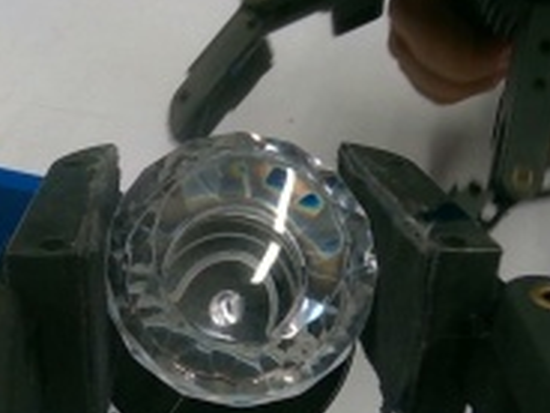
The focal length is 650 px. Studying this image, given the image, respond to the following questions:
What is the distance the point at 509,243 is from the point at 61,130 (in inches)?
8.05

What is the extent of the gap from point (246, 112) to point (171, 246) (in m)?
0.231

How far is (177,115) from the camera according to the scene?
187 millimetres

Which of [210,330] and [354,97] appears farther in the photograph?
[354,97]

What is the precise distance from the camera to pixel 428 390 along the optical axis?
0.086 meters

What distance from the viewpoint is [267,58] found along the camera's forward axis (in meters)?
0.199

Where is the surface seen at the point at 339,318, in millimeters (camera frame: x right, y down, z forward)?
(8, 15, 89)

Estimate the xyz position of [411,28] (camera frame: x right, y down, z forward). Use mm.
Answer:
(44, -58, 224)

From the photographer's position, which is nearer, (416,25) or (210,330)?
(210,330)

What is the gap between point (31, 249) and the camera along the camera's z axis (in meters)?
0.076

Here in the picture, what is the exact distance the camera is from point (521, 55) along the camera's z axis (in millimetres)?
175

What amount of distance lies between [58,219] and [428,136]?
0.816 ft

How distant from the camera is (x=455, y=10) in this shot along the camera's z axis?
0.707 feet

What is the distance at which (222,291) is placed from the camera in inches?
3.52

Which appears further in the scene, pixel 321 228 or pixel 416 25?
pixel 416 25

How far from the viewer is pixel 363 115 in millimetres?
317

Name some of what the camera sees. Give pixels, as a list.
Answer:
- faceted clear glass knob [240, 270]

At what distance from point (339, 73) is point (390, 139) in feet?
0.164
